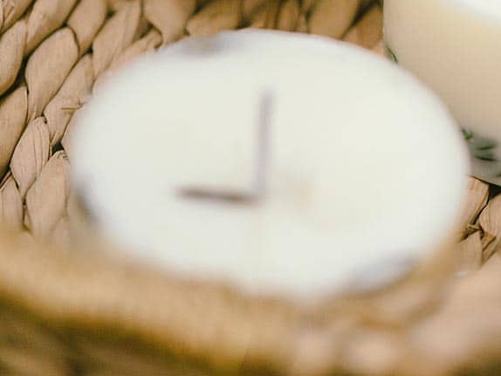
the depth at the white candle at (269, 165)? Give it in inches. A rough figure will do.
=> Approximately 15 inches
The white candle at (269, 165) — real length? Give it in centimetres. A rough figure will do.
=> Approximately 7 centimetres
